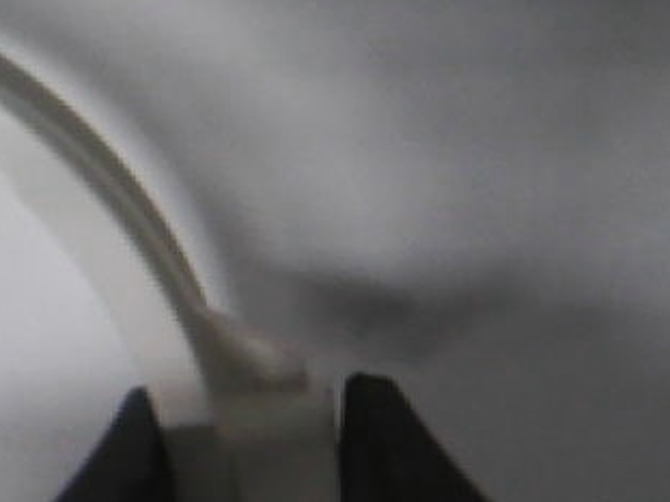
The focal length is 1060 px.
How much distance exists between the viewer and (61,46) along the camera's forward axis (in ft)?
0.424

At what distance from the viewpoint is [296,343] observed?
13.8 centimetres

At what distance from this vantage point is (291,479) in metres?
0.099

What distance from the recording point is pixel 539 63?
0.129 m

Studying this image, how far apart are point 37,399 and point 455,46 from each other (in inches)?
2.81

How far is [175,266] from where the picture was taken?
0.327ft

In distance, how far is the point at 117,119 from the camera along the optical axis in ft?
0.430

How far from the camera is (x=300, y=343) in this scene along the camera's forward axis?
0.453ft

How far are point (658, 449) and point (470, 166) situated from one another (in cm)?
4.3

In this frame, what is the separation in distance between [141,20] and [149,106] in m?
0.011

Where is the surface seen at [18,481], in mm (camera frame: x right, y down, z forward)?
(-43, 31, 144)

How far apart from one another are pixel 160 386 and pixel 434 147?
0.170ft

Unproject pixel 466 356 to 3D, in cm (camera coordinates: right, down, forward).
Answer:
(1.7, 1.3, 13.8)

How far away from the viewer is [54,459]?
0.143m

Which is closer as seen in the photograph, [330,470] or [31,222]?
[330,470]

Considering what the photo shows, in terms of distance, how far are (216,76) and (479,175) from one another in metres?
0.035

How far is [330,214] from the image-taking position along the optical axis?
0.439 ft

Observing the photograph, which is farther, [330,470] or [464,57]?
[464,57]

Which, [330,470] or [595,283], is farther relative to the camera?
[595,283]

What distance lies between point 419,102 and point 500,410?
41 mm

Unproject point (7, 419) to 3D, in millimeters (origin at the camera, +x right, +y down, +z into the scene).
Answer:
(-44, 22, 142)
